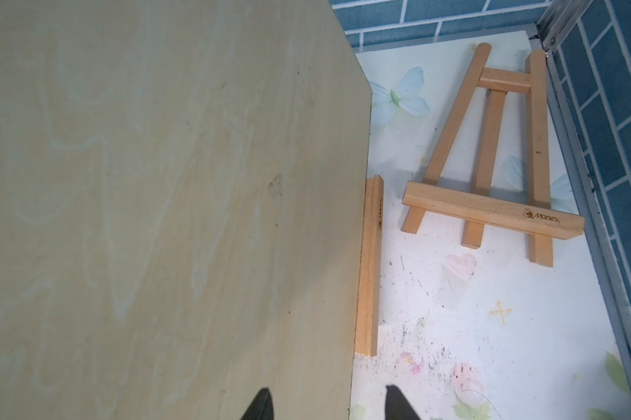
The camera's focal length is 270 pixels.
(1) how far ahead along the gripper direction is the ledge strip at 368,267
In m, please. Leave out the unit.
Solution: 0.200
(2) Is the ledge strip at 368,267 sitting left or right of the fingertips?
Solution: right
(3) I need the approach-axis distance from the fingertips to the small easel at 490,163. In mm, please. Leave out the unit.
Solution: 309
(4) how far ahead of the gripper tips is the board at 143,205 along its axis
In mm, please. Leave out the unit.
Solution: 42
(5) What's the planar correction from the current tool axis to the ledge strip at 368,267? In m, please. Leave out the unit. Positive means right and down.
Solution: (+0.050, +0.068)
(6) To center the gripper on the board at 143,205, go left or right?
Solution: left
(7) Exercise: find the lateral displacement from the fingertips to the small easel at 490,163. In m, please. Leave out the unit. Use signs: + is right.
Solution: +0.224
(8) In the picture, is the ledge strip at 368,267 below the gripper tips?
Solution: no
